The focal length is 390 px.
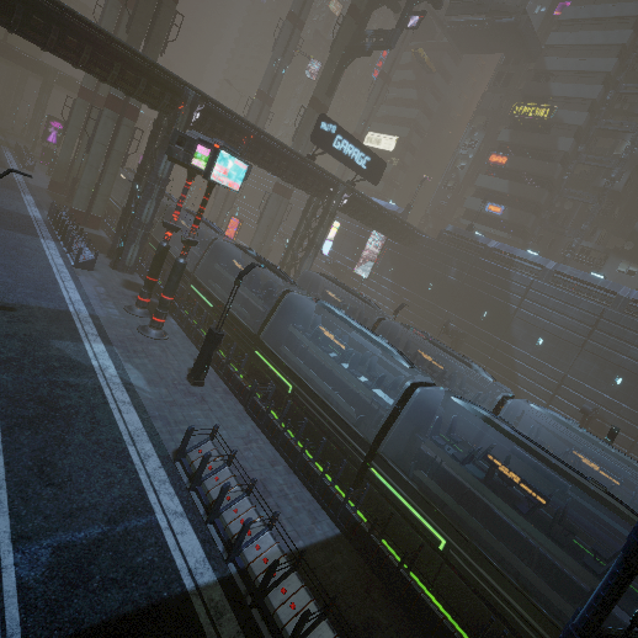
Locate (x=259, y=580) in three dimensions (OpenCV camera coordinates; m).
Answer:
(-1.34, 6.01, 9.34)

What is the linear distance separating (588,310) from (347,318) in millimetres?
23995

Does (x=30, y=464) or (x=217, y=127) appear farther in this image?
(x=217, y=127)

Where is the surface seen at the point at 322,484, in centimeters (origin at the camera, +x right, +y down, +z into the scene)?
(15, 547, 1321)

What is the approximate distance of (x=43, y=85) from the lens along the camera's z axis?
61960 mm

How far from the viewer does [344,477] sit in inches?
575

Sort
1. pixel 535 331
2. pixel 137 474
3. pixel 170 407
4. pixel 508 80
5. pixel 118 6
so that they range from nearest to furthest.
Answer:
1. pixel 137 474
2. pixel 170 407
3. pixel 535 331
4. pixel 118 6
5. pixel 508 80

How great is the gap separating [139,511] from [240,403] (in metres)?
7.09

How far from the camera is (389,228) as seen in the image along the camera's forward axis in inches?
1520

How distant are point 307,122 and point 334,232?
12.8 m

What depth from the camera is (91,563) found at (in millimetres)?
8614

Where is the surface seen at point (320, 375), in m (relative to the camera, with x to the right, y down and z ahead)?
(0.16, 2.75, 19.62)

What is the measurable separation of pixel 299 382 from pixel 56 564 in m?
9.84

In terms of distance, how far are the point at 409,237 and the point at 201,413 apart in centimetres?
3155

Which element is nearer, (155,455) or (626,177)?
(155,455)

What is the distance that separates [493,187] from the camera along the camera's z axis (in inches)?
1851

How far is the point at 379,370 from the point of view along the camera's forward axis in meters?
22.8

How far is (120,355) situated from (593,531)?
69.4 ft

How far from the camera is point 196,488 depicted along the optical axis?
37.6 ft

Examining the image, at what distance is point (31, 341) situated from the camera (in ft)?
49.5

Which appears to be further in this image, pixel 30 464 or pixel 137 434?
pixel 137 434

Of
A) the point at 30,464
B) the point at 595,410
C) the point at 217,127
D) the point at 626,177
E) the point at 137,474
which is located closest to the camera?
the point at 30,464

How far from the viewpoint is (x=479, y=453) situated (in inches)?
520
